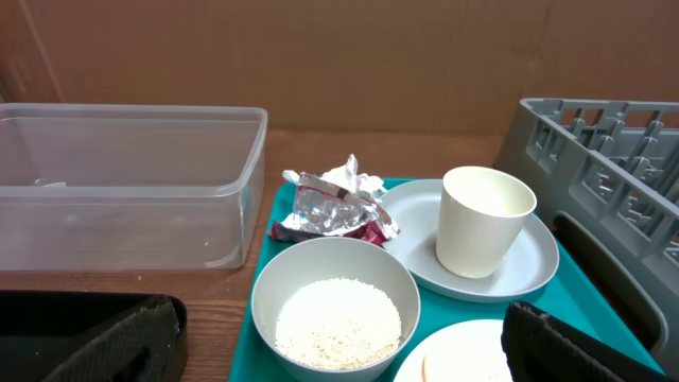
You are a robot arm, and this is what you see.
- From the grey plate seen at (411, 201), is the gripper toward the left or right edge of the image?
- left
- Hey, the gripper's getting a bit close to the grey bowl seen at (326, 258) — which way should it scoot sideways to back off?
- right
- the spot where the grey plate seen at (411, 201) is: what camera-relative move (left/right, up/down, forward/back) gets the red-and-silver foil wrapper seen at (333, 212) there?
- 9.3 centimeters to the right, 0.9 centimeters up and 8.1 centimeters forward
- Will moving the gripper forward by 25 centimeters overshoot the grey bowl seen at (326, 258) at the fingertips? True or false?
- true
